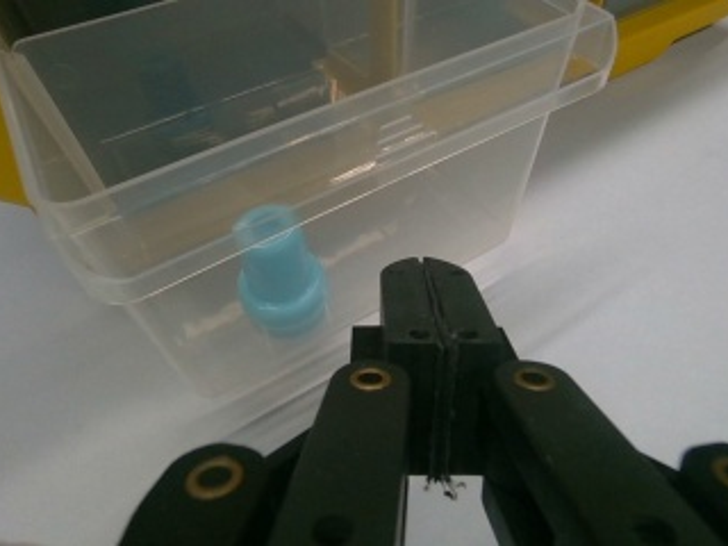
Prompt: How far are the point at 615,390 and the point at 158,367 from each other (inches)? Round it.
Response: 6 inches.

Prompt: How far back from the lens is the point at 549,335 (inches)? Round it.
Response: 7 inches.

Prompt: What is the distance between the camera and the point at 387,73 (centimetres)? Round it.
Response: 20 centimetres.

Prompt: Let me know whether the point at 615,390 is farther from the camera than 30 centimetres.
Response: No.

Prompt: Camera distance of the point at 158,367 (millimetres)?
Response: 173 millimetres.

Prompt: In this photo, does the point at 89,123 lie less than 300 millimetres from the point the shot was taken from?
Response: Yes.

